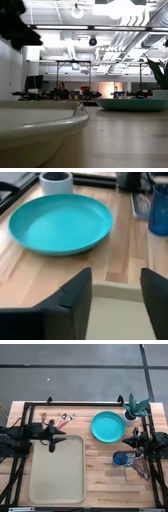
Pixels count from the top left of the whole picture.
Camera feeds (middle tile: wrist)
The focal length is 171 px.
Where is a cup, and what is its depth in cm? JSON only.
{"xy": [167, 209], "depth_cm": 39.3}
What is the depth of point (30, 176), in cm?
63.0
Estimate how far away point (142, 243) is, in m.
0.414
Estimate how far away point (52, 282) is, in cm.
31.8
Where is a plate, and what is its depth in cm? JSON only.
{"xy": [61, 224], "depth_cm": 44.4}
